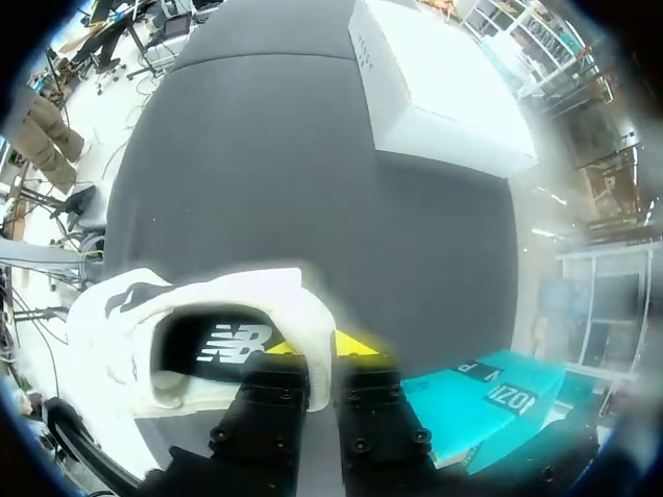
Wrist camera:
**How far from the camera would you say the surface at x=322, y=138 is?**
26 cm.

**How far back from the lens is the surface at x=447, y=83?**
19 cm.

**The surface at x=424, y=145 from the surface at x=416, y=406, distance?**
32 cm.

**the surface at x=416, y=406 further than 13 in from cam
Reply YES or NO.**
NO.

